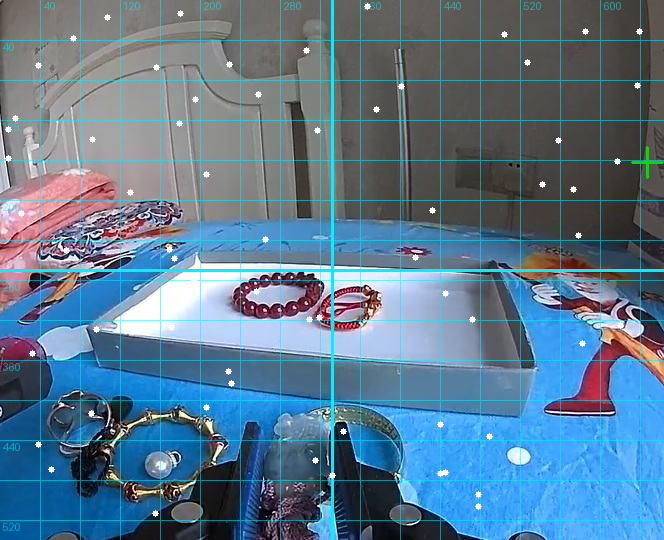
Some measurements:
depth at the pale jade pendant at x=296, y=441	11.6 centimeters
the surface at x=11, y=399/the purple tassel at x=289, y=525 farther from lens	The surface at x=11, y=399
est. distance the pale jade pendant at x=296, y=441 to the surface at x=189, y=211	114.3 centimeters
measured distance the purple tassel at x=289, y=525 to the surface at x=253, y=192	101.1 centimeters
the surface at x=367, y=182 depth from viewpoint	95.6 centimeters
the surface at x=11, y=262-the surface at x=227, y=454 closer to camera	The surface at x=227, y=454
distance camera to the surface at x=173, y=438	19.4 centimeters
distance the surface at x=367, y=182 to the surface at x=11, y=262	100.3 centimeters
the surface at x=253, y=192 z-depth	104.7 centimeters
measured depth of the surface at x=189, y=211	115.8 centimeters
